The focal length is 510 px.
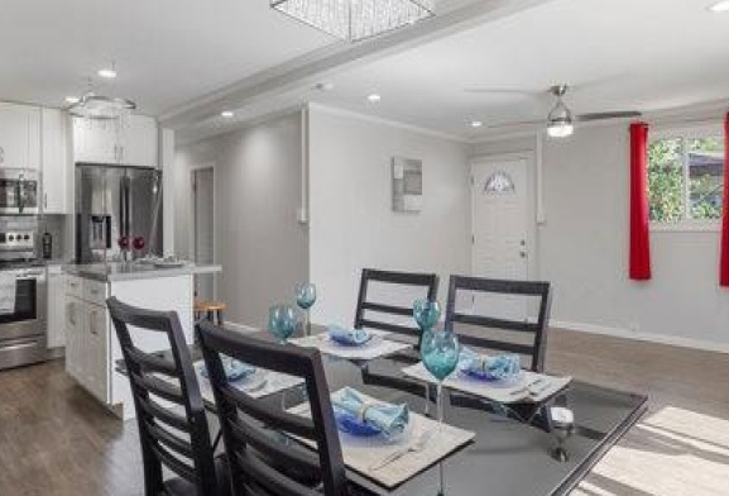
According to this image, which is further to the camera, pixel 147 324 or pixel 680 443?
pixel 680 443

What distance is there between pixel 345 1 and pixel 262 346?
130 cm

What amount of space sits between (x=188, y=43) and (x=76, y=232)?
2666 mm

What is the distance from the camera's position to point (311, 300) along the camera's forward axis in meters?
2.32

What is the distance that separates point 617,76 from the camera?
4.17m

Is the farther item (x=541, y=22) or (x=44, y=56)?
(x=44, y=56)

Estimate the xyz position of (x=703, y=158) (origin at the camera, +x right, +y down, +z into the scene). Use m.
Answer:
(3.60, -0.96, 5.42)

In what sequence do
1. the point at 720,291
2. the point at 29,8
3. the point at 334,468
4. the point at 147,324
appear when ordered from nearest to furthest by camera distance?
the point at 334,468 → the point at 147,324 → the point at 29,8 → the point at 720,291

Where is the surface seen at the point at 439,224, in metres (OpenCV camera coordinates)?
(0.98, -0.32, 6.75)

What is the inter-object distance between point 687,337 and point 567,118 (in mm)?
2963

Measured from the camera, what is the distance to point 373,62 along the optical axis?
3.55m

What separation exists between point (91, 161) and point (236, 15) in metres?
3.02

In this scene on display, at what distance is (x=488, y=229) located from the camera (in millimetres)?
7075

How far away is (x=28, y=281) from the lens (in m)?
4.64

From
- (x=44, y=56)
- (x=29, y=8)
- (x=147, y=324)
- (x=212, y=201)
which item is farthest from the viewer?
(x=212, y=201)

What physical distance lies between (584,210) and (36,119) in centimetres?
609

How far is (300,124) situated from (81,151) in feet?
7.30

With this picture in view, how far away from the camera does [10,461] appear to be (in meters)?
2.87

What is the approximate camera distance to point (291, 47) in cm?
353

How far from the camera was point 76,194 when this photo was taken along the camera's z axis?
5089 millimetres

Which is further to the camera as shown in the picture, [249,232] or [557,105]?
[249,232]

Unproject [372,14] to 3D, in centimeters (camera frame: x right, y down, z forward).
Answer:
(3, -86, 183)

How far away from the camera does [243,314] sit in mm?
5998
